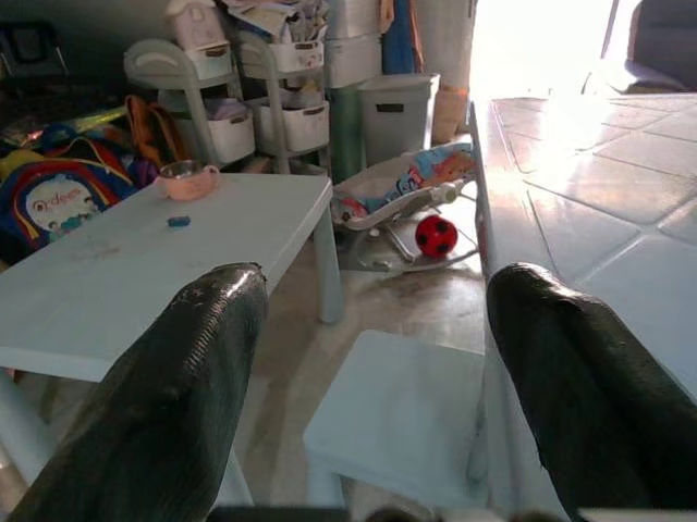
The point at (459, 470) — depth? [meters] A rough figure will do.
~0.63 meters

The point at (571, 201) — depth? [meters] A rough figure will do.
~0.32 meters

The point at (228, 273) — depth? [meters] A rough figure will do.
~0.09 meters

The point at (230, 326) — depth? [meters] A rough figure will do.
~0.08 meters

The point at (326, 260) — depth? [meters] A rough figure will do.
~1.25 meters

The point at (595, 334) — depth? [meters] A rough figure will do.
~0.07 meters

